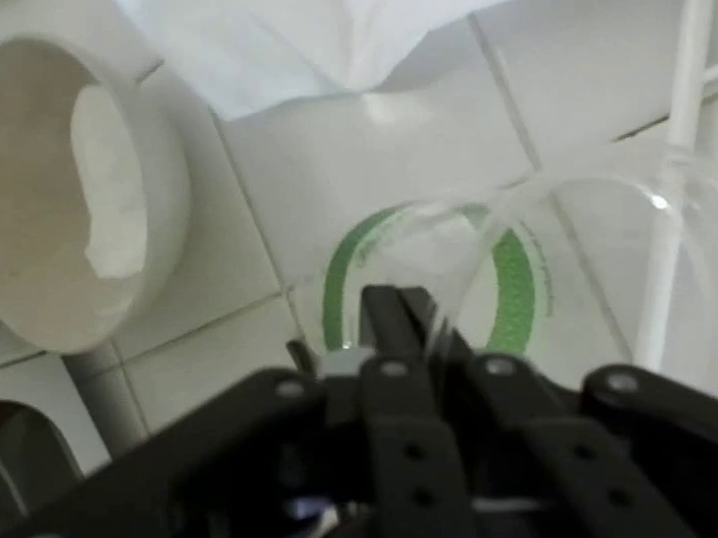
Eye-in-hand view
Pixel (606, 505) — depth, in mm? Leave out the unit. 92
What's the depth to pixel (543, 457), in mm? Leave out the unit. 100
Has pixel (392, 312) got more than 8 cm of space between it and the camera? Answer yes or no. yes
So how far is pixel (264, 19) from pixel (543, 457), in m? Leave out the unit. 0.204
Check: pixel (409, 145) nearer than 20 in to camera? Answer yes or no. yes
